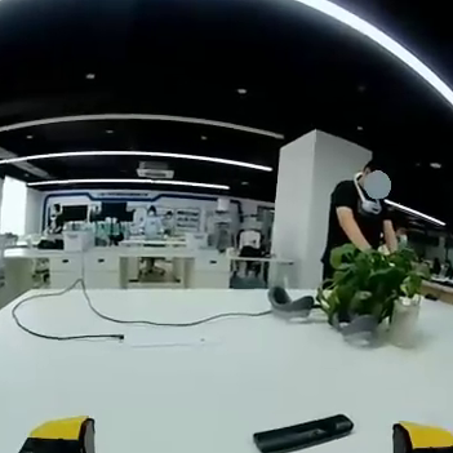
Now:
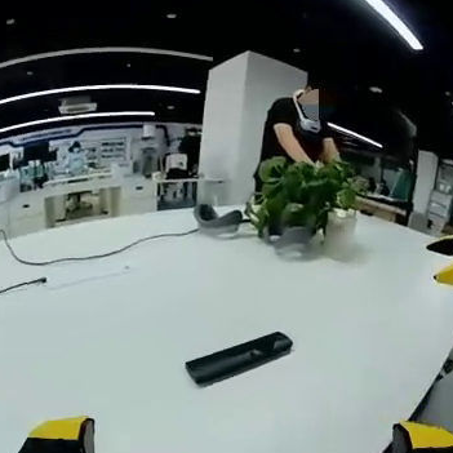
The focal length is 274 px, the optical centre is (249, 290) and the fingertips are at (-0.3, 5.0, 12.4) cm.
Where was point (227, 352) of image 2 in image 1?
[293, 429]
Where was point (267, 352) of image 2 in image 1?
[330, 432]
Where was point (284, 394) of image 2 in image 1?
out of view
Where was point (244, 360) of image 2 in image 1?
[308, 437]
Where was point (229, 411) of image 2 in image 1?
out of view
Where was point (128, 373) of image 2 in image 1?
[198, 436]
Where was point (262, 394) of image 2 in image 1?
out of view
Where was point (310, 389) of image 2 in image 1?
out of view
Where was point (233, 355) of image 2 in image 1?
[298, 432]
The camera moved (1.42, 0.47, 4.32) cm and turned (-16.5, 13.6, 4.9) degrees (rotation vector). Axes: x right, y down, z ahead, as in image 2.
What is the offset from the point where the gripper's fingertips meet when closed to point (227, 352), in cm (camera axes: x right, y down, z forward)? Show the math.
Same point in image 1: (293, 429)
Lens distortion: too large to triangulate
Estimated depth ≈ 34.9 cm
Right of the camera ≈ -2.8 cm
Down from the camera ≈ 8.2 cm
Offset = (right, down, depth) − fingertips = (-2.8, 8.2, 34.9) − (-0.3, 5.0, 12.4) = (-2.5, 3.2, 22.5) cm
If I closed now, would that point be between the fingertips? no
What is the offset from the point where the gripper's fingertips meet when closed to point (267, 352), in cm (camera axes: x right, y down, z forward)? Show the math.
Same point in image 1: (330, 432)
Lens distortion: too large to triangulate
Estimated depth ≈ 35.7 cm
Right of the camera ≈ 2.5 cm
Down from the camera ≈ 8.4 cm
Offset = (right, down, depth) − fingertips = (2.5, 8.4, 35.7) − (-0.3, 5.0, 12.4) = (2.8, 3.4, 23.3) cm
If I closed now, would that point be between the fingertips? no
